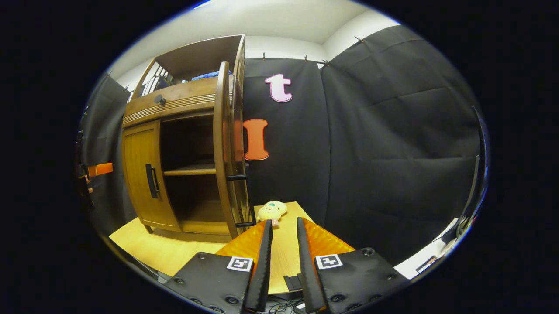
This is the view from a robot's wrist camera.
Depth reading at the surface at <331, 172>? roughly 40.6 inches
camera to the surface at <198, 72> longer than camera to the surface at <309, 92>? no
Let me check the distance from the surface at <309, 92> to the surface at <284, 188>. roughly 35.6 inches
